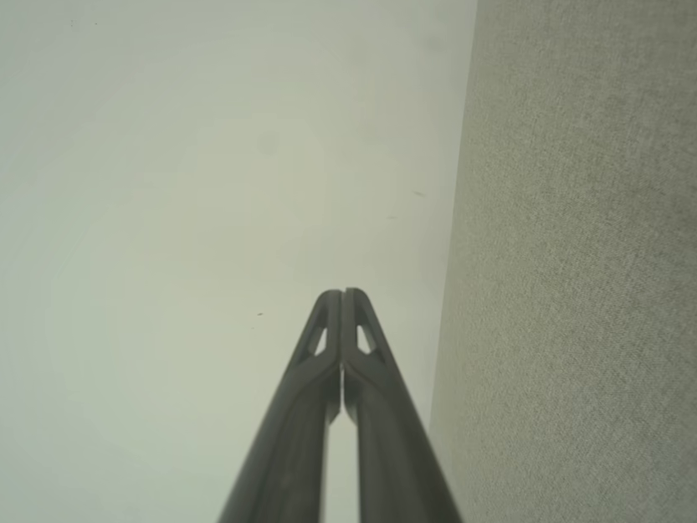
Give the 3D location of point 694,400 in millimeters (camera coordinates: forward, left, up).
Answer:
(136, -123, -49)

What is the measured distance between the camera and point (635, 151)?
16.3 cm

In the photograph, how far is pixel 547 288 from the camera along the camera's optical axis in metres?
0.228

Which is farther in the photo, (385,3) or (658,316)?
(385,3)

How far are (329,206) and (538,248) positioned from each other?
34.0 cm

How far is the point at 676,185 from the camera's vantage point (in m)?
0.144

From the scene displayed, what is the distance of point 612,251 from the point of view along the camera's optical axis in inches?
6.94

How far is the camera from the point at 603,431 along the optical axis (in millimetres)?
180

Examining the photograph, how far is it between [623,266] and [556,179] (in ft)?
0.224

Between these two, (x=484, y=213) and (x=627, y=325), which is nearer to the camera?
(x=627, y=325)

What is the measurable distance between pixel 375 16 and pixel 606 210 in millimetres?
391

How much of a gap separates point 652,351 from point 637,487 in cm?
6.0

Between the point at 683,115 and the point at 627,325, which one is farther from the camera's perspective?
the point at 627,325

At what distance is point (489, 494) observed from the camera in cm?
31.0

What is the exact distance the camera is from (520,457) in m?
0.262

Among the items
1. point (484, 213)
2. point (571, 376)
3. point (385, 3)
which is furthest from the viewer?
point (385, 3)

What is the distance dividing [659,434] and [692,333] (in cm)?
4.4

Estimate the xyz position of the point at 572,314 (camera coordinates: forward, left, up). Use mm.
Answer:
(204, -114, -27)

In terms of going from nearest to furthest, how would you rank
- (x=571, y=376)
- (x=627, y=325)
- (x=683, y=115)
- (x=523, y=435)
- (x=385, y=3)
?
(x=683, y=115) < (x=627, y=325) < (x=571, y=376) < (x=523, y=435) < (x=385, y=3)

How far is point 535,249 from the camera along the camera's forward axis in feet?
0.794

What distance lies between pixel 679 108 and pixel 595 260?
70 mm

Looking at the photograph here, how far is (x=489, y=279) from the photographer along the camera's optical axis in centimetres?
31.2

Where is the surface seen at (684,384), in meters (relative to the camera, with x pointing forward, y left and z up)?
(0.140, -0.122, -0.044)
